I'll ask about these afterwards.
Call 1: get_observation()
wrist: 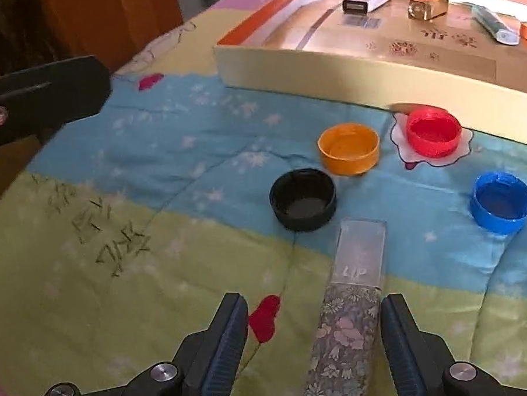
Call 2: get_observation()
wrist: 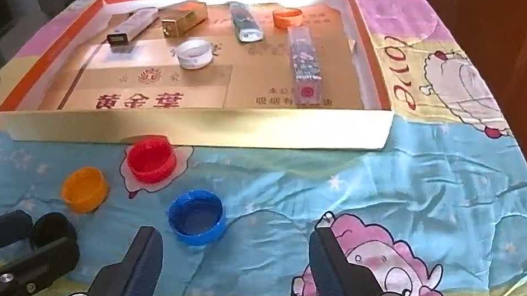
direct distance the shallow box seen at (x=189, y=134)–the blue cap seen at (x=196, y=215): 2.3 in
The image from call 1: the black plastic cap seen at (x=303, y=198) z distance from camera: 6.5 in
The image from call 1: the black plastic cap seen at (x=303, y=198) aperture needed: 1.2 in
